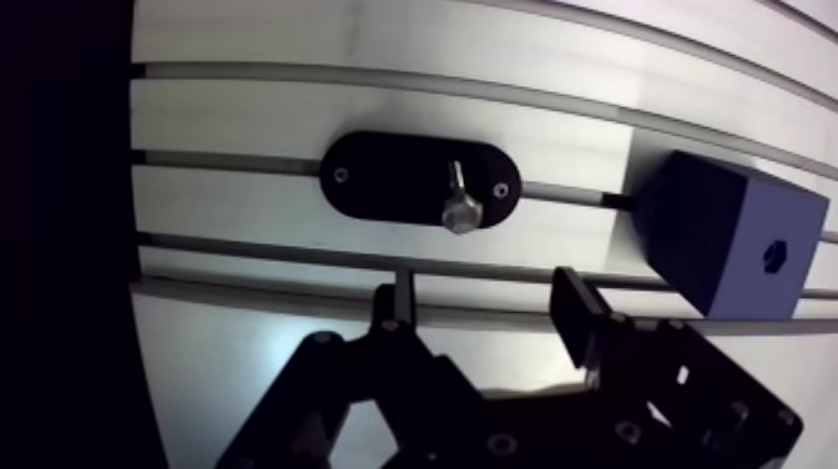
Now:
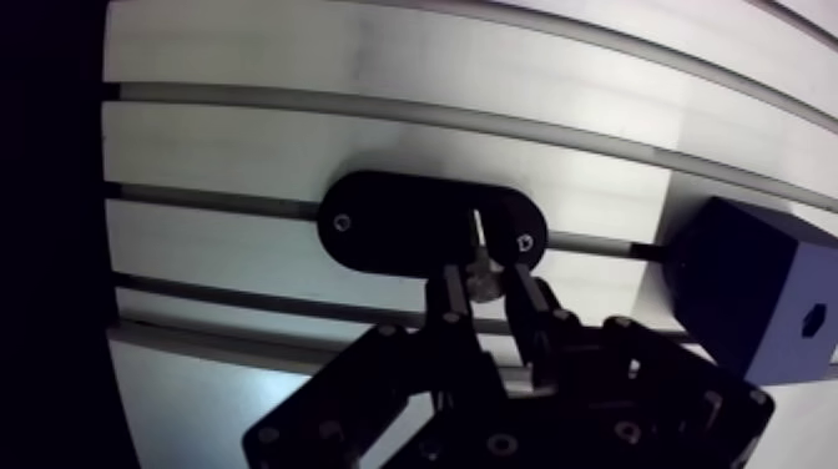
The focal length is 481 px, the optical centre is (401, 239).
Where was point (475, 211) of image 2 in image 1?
[456, 162]
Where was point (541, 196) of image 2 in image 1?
[515, 150]
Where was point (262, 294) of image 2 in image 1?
[271, 246]
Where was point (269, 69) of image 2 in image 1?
[277, 47]
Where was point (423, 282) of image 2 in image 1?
[414, 227]
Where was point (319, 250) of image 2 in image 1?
[322, 201]
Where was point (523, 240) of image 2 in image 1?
[499, 187]
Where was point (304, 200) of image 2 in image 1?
[307, 158]
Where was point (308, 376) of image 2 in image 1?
[313, 318]
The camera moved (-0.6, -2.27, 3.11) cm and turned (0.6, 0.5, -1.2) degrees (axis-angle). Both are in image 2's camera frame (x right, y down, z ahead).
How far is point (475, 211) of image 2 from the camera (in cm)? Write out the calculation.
Same point in image 1: (456, 162)
Lens distortion: small
Without the rotation = (456, 162) rotated by (-0.6, -0.5, 1.2) degrees = (453, 168)
Parallax in y = 168 - 211 = -43 px
Pixels from centre = 168 - 239 = -71 px
Depth = (focal length * move down - pixels from centre * move ahead) / parallax = (481 * (-2.27) - (-71) * 3.11) / (-43) = (-1091.87 - (-220.81)) / (-43) = -871.06 / (-43) = 20.3 cm
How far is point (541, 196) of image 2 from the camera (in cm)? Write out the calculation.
Same point in image 1: (515, 150)
Lens distortion: small
Without the rotation = (515, 150) rotated by (-0.6, -0.5, 1.2) degrees = (512, 158)
Parallax in y = 158 - 196 = -38 px
Pixels from centre = 158 - 239 = -81 px
Depth = (focal length * move down - pixels from centre * move ahead) / parallax = (481 * (-2.27) - (-81) * 3.11) / (-38) = (-1091.87 - (-251.91)) / (-38) = -839.96 / (-38) = 22.1 cm
